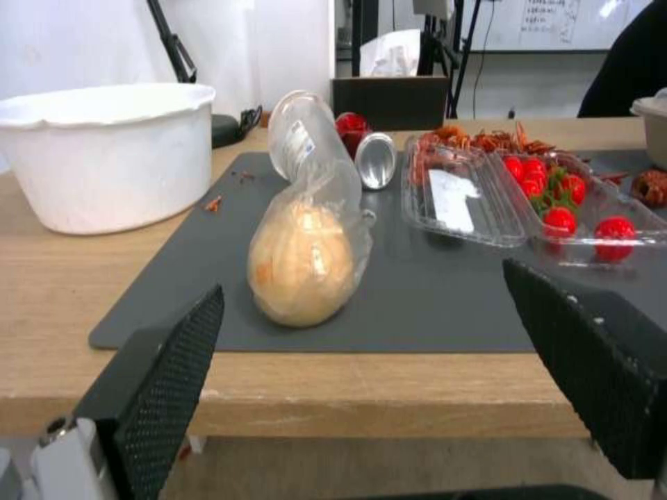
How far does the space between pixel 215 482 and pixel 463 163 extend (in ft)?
3.27

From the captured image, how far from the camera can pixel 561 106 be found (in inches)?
106.97

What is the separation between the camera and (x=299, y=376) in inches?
7.96

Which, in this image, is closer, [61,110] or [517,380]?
[517,380]

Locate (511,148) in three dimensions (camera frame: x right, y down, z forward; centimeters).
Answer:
(25.2, -11.1, 47.8)

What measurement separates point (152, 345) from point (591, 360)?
105mm

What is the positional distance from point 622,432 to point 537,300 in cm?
3.4

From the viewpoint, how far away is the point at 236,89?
76.0 centimetres

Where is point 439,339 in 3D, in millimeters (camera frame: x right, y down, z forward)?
(70, 42, 222)

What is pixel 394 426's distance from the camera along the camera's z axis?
191 millimetres

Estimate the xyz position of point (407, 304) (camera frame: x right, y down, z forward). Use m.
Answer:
(0.055, 0.028, 0.252)

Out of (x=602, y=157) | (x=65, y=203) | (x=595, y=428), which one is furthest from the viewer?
(x=602, y=157)

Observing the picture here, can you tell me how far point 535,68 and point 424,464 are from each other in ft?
8.40

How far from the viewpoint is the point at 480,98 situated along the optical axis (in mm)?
2696

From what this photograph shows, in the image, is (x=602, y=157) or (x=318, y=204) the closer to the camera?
(x=318, y=204)

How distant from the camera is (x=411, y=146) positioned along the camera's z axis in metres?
0.43

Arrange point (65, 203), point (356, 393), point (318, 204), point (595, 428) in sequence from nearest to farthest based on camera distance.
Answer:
1. point (595, 428)
2. point (356, 393)
3. point (318, 204)
4. point (65, 203)

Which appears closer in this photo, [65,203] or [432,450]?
[65,203]

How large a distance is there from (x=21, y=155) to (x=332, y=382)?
33.6cm

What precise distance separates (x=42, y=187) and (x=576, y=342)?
42.4 cm

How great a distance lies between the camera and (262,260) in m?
0.22

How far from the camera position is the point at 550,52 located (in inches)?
96.05

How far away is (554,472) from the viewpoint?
1.02 meters
